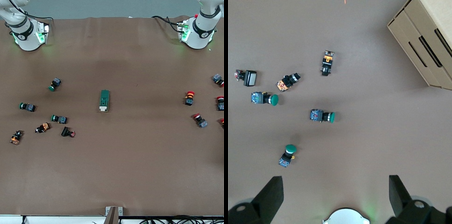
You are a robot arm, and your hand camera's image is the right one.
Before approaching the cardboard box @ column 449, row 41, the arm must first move 202 mm right and 171 mm up.
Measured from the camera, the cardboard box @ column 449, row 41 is 333 mm away.
